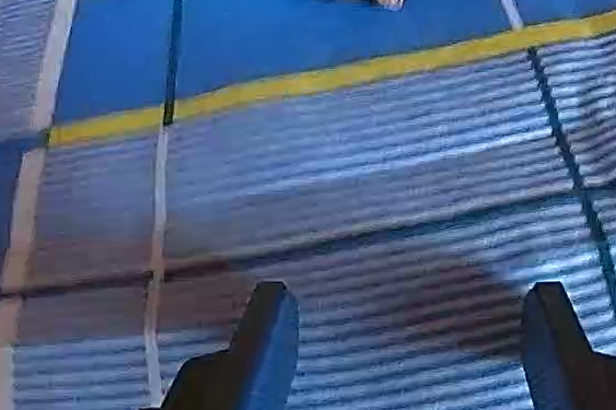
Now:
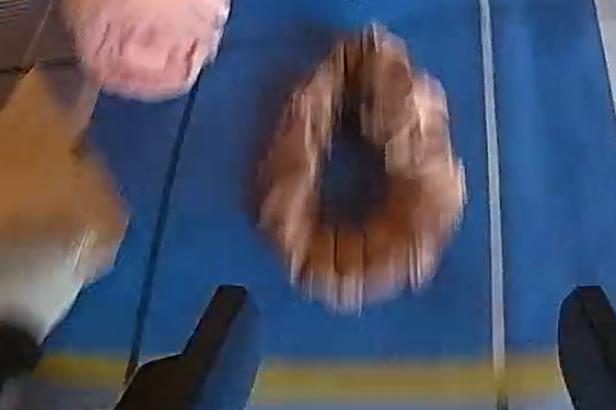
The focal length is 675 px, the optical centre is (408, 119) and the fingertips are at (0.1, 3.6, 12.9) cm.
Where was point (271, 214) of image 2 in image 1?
out of view
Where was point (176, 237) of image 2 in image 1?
[199, 5]
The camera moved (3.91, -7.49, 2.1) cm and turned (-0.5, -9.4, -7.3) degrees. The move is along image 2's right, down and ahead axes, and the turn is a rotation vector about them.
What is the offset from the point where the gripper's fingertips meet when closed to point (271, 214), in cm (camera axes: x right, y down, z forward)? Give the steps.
In image 1: out of view, so can't triangulate
Depth ≈ 16.7 cm
Right of the camera = (x − centre x) × depth ÷ focal length = (271 − 408) × 16.7 ÷ 675 = -3.4 cm
Down from the camera = (y − centre y) × depth ÷ focal length = (214 − 119) × 16.7 ÷ 675 = 2.4 cm
Offset = (right, down, depth) − fingertips = (-3.4, 2.4, 16.7) − (0.1, 3.6, 12.9) = (-3.5, -1.2, 3.8) cm
Would the fingertips close on that exact spot? no
